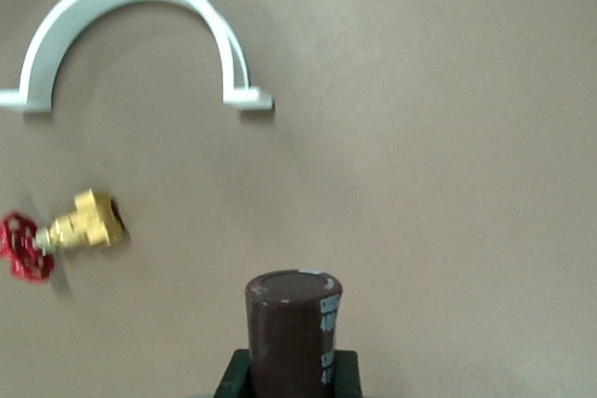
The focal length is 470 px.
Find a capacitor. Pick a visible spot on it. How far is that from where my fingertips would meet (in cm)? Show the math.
Where the fingertips would meet: pixel (294, 394), depth ≈ 16.4 cm
Capacitor: pixel (293, 387), depth ≈ 13.5 cm
Forward = object depth - fingertip depth = 13.5 - 16.4 = -2.9 cm
Right of the fingertips ≈ 0.2 cm
Down from the fingertips ≈ -1.3 cm
Total distance = sqrt(forward^2 + right^2 + down^2) = sqrt((-2.9)^2 + 0.2^2 + (-1.3)^2) = 3.2 cm
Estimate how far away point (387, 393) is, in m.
0.31
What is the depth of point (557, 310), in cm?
29.2
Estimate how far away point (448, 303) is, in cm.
30.3
